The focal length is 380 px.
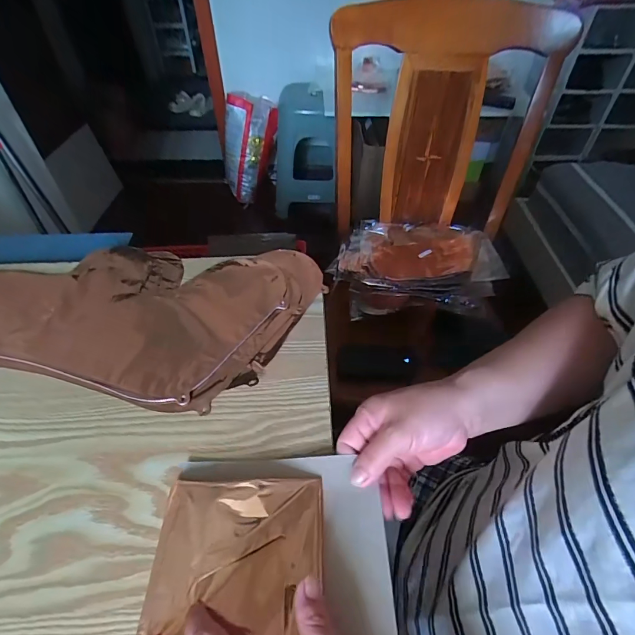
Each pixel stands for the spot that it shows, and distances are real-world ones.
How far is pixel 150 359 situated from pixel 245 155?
1849 millimetres

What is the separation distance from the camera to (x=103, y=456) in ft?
1.099

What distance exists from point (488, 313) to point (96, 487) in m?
0.722

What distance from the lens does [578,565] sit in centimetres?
20.6

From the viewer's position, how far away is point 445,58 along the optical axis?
741mm

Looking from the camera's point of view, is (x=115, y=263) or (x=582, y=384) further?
(x=115, y=263)

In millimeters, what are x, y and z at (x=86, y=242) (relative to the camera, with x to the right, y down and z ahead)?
(-352, -114, 577)

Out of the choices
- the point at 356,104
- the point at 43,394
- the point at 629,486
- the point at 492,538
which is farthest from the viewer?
the point at 356,104

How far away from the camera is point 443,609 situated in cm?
29.4

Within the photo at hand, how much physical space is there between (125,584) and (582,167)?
1963 mm

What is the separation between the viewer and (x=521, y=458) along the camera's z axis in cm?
33.0

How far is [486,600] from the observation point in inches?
10.49

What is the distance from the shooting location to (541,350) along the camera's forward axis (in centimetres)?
32.5

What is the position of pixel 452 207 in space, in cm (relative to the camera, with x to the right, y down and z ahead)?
(32.6, -26.6, 91.5)

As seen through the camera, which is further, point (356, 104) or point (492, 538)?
point (356, 104)

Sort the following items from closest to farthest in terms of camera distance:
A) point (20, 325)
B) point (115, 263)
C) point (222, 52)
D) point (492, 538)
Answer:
point (492, 538) → point (20, 325) → point (115, 263) → point (222, 52)

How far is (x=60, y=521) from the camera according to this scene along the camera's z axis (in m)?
0.300

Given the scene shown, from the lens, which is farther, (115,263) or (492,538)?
(115,263)

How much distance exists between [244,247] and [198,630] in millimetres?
819

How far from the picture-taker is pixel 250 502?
11.47 inches

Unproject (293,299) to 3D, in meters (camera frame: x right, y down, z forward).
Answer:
(-0.029, -0.022, 0.455)

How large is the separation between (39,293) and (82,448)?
0.764 feet

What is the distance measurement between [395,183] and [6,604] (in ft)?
3.073
